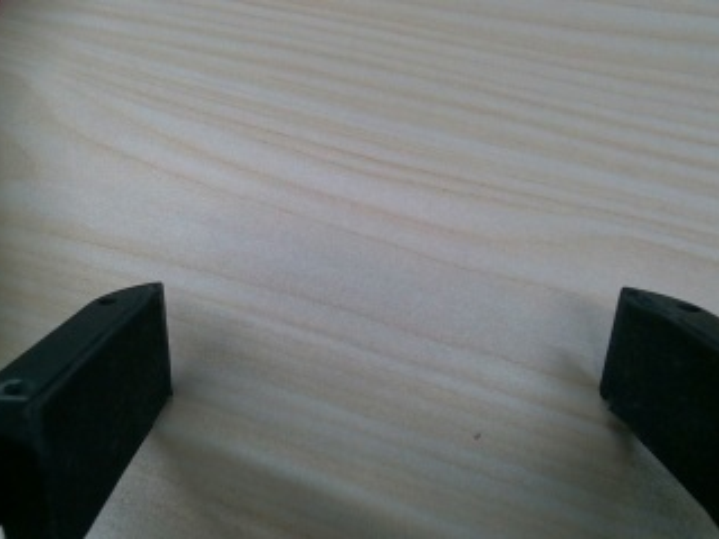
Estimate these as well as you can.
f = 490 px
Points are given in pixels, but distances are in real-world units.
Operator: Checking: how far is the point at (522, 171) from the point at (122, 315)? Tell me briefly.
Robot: roughly 9.9 cm
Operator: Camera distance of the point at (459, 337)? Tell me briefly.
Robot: 10.2 cm or so.
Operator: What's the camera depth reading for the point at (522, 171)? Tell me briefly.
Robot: Roughly 12.5 cm.
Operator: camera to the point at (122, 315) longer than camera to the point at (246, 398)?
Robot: No.
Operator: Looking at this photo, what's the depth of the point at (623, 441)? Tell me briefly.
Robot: Maybe 9.5 cm.
